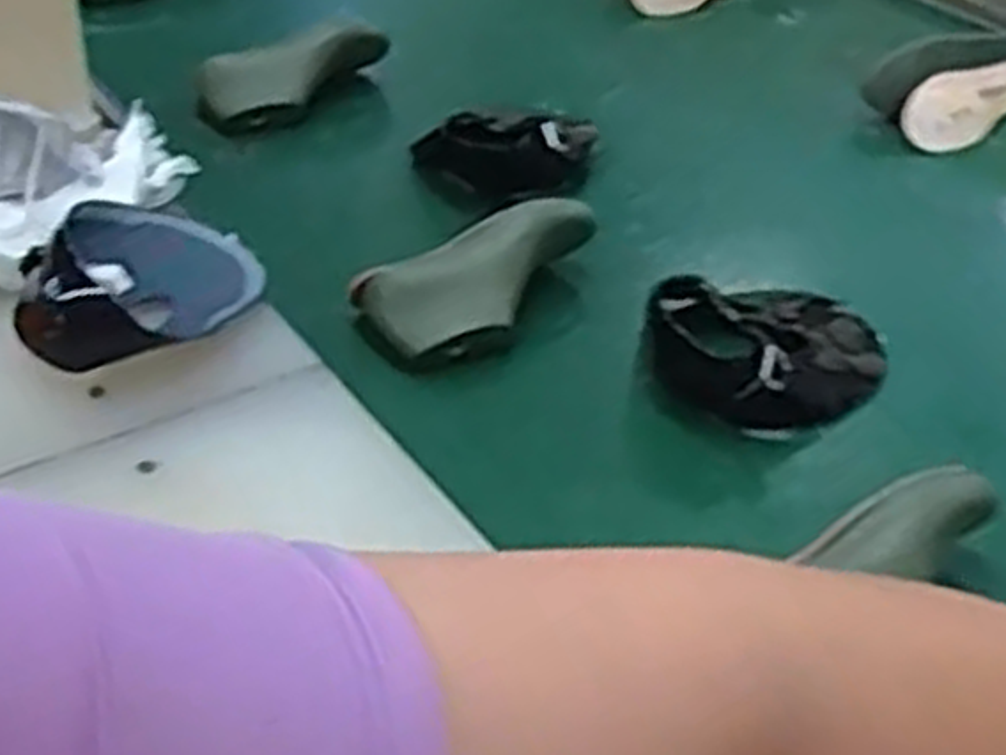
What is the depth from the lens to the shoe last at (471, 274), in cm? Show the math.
Edge pixels: (358, 326), (595, 219)
Physical size across the view ~ 18.1 cm
Size in the image = sqrt((595 - 358)**2 + (326 - 219)**2) = 260 px
Focal length ~ 1370 px
Depth = focal length * physical size / size in the image = 1370 * 18.1 / 260 = 95.4 cm
